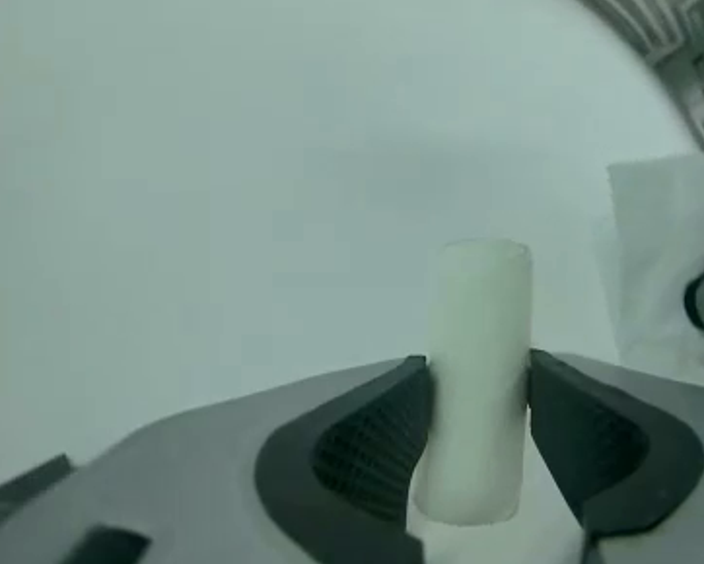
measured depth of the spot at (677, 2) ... 74.7 centimetres
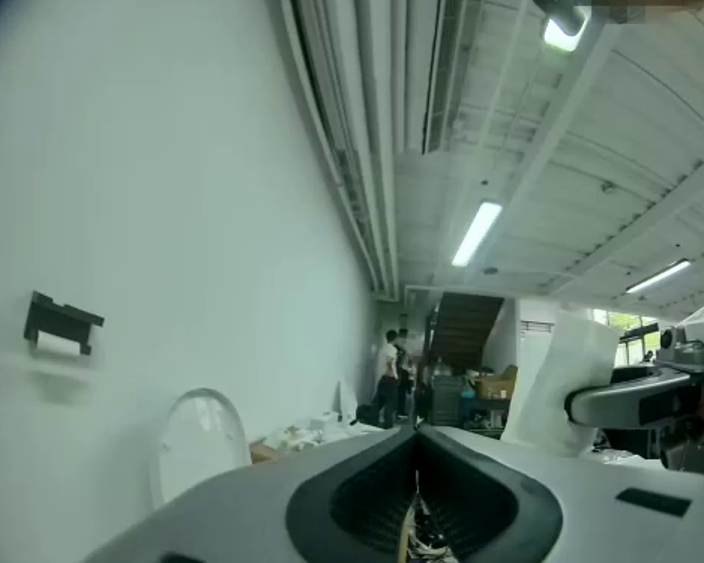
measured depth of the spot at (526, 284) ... 317.2 centimetres
